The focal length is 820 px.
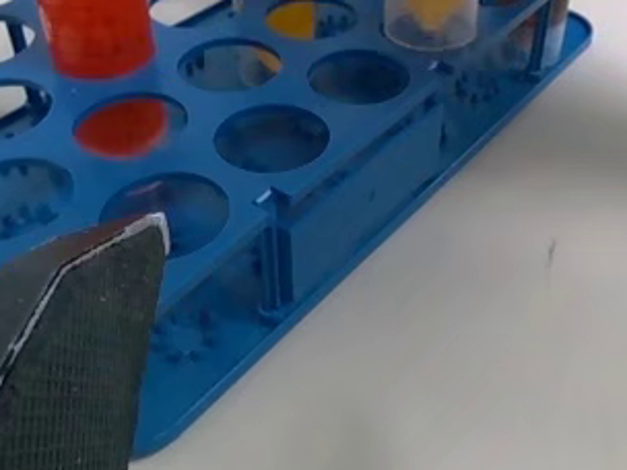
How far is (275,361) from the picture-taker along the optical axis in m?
0.209

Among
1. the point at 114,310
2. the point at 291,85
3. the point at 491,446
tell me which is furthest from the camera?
the point at 291,85

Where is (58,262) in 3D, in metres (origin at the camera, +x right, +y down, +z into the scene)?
(-0.024, 0.003, 0.080)

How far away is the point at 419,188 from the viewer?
9.76 inches

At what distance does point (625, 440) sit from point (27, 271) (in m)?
0.151

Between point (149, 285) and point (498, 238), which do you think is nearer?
point (149, 285)

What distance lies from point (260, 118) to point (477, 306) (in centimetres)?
7.6

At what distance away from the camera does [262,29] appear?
242 millimetres

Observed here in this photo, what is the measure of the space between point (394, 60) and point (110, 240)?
154mm

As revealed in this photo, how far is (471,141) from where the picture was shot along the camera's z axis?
263mm

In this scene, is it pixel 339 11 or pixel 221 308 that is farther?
pixel 339 11

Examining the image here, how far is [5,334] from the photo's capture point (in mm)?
71

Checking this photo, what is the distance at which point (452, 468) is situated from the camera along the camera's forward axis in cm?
18.4

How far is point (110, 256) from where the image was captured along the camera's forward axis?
8.8cm

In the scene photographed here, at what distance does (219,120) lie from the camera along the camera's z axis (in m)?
0.210

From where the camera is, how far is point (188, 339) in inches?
8.10

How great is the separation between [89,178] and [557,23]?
0.566ft

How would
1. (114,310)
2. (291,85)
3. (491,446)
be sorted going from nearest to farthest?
(114,310) < (491,446) < (291,85)

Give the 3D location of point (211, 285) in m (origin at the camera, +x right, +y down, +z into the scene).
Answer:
(-0.025, 0.012, 0.204)

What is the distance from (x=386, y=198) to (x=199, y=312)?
6.4 centimetres

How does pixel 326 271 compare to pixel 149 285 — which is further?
pixel 326 271

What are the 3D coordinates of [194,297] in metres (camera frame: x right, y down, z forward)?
(-0.028, 0.015, 0.203)
